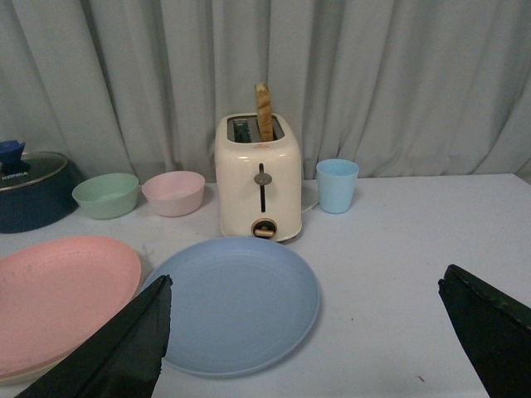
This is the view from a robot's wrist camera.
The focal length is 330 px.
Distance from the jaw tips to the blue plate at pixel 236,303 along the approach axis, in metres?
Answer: 0.233 m
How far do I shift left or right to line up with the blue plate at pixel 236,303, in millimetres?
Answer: 47 mm to the left
